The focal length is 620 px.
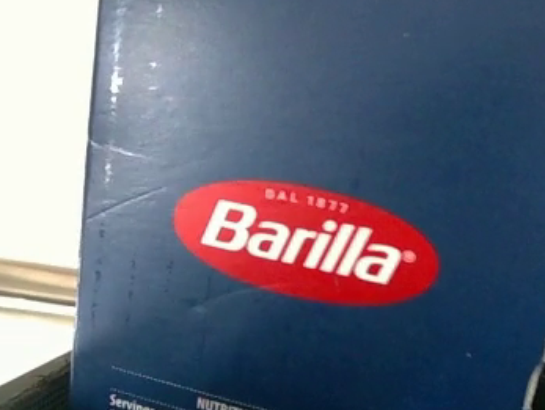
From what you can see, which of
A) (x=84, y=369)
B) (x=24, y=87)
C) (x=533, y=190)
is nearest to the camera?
(x=533, y=190)

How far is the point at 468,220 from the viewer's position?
8.1cm

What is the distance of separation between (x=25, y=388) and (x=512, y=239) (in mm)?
83

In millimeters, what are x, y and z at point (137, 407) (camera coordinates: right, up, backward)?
(-21, -32, -97)

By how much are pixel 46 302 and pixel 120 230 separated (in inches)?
6.87

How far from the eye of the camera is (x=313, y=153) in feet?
0.282

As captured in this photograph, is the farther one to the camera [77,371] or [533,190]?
[77,371]

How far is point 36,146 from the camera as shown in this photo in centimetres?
36.1

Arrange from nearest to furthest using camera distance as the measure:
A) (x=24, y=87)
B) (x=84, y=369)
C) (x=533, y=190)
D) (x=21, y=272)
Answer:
(x=533, y=190) < (x=84, y=369) < (x=21, y=272) < (x=24, y=87)

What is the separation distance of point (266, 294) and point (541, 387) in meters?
0.053

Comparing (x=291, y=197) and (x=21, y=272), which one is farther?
(x=21, y=272)

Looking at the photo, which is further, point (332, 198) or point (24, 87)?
point (24, 87)

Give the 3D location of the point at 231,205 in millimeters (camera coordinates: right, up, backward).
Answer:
(-6, 0, -90)

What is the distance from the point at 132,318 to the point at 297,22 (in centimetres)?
5.0

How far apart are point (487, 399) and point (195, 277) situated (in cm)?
4.6

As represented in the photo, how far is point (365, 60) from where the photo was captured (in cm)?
8.3

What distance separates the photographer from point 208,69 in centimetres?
8.9

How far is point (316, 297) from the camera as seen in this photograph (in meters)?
0.087

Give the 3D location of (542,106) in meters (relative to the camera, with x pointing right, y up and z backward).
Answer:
(0.034, 0.013, -0.077)

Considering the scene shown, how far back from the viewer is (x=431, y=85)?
0.081m

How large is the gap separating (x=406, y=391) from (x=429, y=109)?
39 mm

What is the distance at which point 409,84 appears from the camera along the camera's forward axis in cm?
8.1

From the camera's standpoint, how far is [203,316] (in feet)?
0.304
